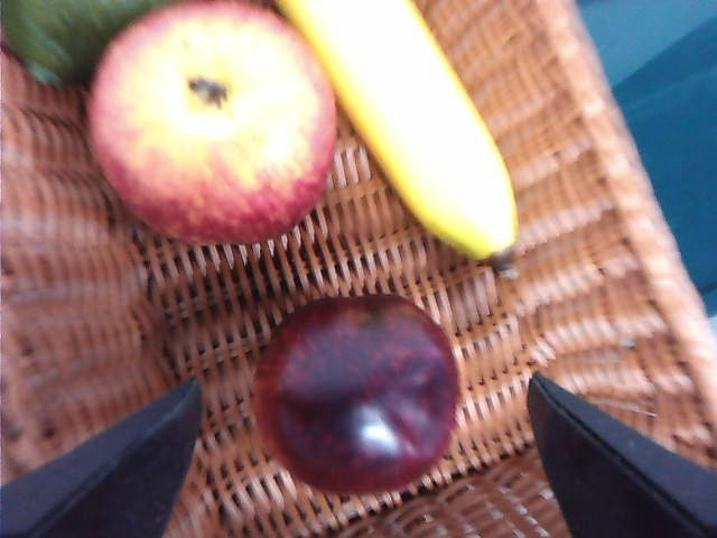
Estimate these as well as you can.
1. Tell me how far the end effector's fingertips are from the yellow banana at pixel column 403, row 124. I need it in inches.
3.6in
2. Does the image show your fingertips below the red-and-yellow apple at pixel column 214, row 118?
yes
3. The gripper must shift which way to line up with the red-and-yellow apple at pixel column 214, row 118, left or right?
left
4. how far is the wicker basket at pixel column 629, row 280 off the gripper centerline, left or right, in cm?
8.2cm right
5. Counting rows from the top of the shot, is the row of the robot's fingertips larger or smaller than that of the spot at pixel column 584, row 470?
smaller
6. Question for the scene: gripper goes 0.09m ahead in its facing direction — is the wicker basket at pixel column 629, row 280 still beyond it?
no
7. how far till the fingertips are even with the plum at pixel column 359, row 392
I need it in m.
0.006m
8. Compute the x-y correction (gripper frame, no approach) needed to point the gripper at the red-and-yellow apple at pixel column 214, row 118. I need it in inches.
1.6in left, 2.4in up
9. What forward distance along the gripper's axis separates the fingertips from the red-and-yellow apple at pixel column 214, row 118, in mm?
31mm
